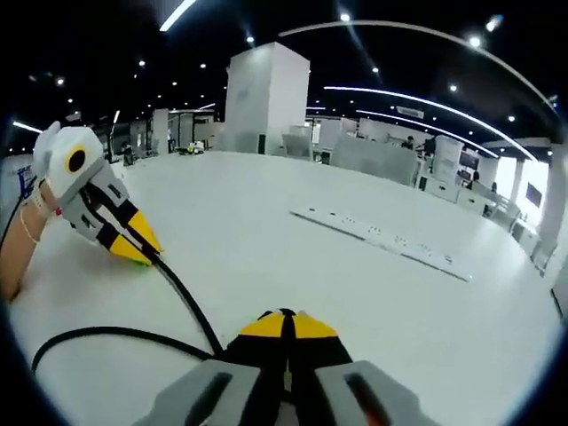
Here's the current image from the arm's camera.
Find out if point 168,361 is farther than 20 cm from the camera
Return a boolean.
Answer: false
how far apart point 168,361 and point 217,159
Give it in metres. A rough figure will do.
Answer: My estimate is 0.97 m.
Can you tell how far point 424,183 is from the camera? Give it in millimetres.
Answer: That's 1609 mm.
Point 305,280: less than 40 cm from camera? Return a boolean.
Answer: true
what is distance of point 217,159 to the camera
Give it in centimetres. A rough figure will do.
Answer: 90 cm or so.
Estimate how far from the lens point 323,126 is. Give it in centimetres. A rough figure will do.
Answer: Depth: 213 cm.
